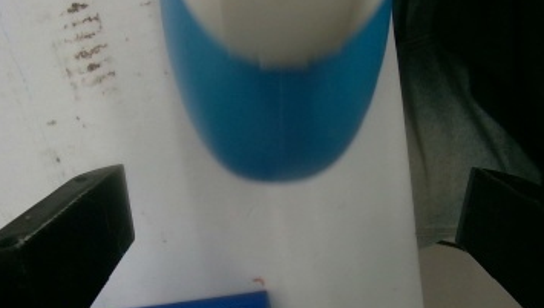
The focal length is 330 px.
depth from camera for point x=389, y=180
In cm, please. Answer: 28.5 centimeters
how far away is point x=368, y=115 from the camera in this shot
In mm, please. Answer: 275 millimeters
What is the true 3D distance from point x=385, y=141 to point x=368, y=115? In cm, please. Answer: 2.6 centimeters
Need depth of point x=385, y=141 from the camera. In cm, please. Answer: 27.9 centimeters
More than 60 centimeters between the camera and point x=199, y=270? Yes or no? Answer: No
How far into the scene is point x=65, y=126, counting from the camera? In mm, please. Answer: 274 millimeters
